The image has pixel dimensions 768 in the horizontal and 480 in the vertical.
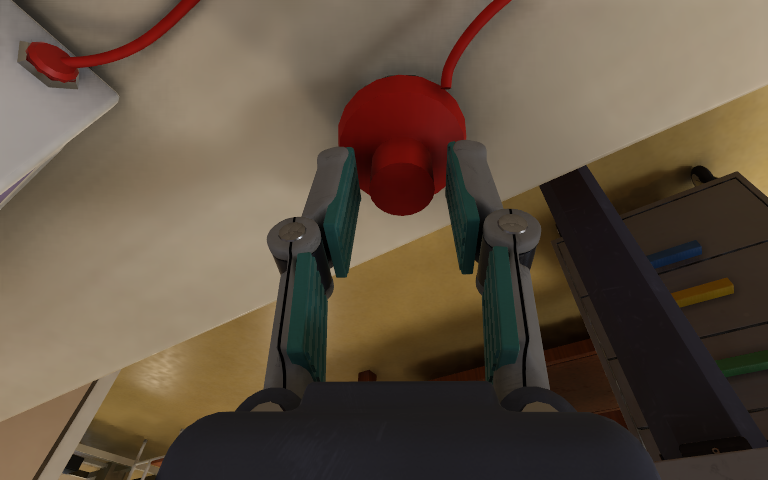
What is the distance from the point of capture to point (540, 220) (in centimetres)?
135.6

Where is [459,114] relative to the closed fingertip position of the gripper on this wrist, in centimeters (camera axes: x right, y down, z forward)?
(2.4, -3.4, 1.5)

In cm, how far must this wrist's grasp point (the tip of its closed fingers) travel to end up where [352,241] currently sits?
2.5

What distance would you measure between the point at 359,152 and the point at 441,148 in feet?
0.11

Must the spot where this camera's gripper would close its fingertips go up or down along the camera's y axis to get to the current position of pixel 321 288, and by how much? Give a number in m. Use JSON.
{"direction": "down", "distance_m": 0.031}

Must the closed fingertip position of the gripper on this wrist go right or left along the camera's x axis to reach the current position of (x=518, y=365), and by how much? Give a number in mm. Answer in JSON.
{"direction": "right", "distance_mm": 22}

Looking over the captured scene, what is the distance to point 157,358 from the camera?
2.16 m

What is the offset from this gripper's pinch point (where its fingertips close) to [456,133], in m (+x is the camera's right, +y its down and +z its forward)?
(0.022, -0.025, 0.012)

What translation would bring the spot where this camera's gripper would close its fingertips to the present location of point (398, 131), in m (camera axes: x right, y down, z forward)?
(-0.001, -0.024, 0.006)

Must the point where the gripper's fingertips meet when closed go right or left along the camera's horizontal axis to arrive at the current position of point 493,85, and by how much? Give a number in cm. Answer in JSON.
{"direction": "right", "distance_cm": 4.2}

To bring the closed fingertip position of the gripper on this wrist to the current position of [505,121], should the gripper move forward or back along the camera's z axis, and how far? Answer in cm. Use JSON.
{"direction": "forward", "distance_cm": 4.1}

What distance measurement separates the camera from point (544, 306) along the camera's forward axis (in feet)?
5.60

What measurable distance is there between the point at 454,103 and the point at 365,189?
0.05m

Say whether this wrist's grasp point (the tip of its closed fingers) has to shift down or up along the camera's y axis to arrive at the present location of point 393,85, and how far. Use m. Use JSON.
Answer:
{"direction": "up", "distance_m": 0.042}

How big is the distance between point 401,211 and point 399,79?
0.05 meters

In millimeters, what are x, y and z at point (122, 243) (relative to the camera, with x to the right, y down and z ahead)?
(-169, 2, 242)

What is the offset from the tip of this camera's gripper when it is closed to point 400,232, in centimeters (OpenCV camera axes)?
(0.4, 1.2, 9.2)

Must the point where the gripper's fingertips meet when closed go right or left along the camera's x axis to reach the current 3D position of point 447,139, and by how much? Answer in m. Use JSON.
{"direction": "right", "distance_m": 0.018}

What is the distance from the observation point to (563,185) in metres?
0.68

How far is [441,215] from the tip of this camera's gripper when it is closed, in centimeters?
8.6
